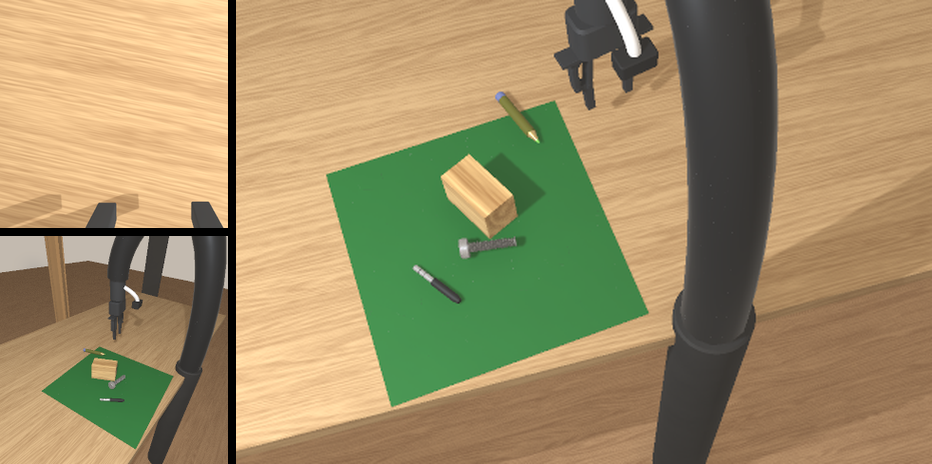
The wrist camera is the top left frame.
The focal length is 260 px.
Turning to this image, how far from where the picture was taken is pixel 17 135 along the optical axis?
0.198 m

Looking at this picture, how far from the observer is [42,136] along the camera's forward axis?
195 millimetres

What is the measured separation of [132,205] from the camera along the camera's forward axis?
0.189 m

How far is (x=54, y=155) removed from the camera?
0.195m

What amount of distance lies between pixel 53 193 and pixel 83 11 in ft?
0.427

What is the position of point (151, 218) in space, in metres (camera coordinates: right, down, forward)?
(0.027, 0.074, 0.187)

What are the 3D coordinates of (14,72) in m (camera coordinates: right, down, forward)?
(-0.070, -0.030, 0.194)

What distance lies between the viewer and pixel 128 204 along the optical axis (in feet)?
0.621

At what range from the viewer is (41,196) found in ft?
0.657

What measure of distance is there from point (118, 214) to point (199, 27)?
0.143 m

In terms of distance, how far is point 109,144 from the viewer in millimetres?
187

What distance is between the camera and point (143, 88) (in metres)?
0.178

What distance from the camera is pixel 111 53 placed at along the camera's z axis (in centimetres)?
18.0

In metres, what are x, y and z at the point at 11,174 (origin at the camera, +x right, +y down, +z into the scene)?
(-0.072, 0.043, 0.202)
